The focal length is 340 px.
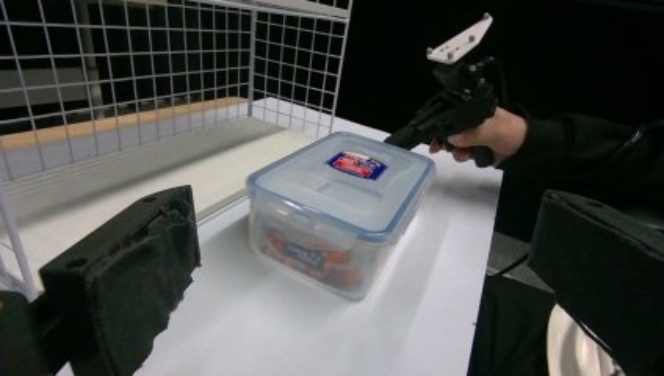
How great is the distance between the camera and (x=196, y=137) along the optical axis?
0.462 metres

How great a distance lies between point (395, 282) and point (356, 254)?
73 mm

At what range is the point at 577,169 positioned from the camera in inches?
15.87

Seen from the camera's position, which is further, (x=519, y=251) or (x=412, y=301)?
(x=519, y=251)

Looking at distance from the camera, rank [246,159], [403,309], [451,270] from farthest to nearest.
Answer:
[246,159], [451,270], [403,309]

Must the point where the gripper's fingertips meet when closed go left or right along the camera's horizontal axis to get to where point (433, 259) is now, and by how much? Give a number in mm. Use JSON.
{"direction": "right", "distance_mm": 88}

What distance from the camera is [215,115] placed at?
0.557 meters

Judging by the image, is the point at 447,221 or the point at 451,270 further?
the point at 447,221

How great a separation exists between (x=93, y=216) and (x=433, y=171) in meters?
0.310

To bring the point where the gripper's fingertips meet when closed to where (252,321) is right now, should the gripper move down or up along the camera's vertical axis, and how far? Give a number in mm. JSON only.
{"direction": "down", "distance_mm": 83}

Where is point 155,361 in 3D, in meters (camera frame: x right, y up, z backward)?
(-0.102, -0.100, -0.195)

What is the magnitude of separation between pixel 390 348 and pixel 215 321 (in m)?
0.119

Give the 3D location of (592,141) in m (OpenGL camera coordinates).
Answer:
(0.305, 0.054, -0.394)

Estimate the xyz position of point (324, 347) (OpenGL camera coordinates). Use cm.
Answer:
(-0.5, -10.4, -22.2)

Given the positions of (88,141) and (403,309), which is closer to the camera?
(403,309)

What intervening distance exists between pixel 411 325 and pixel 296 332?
0.278ft

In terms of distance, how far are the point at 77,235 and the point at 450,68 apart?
15.04 inches

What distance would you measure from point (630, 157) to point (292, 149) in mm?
409

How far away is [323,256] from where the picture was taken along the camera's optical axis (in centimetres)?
25.0

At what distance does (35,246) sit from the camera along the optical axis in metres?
0.239

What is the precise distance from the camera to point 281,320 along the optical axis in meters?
0.235

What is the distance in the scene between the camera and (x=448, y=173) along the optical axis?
0.531 meters

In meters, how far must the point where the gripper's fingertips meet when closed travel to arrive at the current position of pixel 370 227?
0.122

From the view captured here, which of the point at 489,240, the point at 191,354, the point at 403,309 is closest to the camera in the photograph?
the point at 191,354

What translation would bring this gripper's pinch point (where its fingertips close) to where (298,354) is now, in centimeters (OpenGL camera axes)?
(-3.1, -9.8, -10.0)

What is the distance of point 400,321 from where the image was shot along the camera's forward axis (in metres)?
0.251

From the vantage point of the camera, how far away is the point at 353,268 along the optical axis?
0.243 metres
